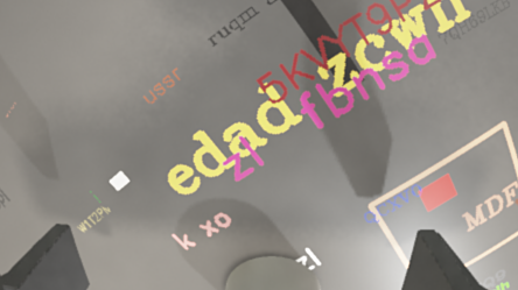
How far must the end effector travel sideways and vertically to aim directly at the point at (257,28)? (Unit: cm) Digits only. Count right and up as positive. [+0.6, +6.5]
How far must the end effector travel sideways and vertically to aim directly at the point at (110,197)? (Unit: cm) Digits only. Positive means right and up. [-4.9, +0.9]
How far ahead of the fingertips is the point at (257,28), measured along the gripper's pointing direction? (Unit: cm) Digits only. 2.0
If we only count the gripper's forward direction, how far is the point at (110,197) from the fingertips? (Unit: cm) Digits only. 2.5
